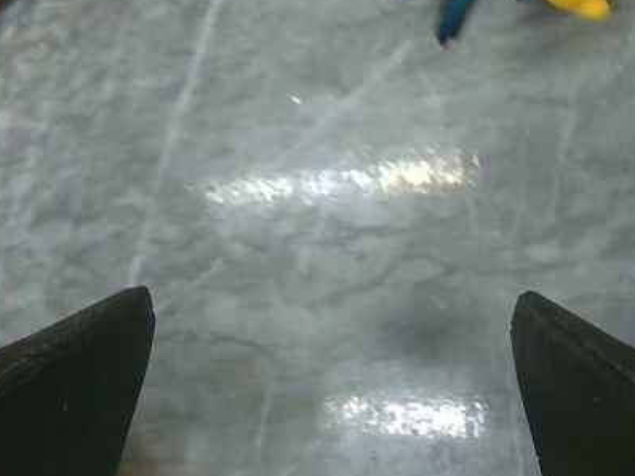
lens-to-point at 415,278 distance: 20.6 centimeters
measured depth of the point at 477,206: 19.7 centimeters
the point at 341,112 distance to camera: 21.9 centimeters
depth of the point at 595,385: 9.5 centimeters
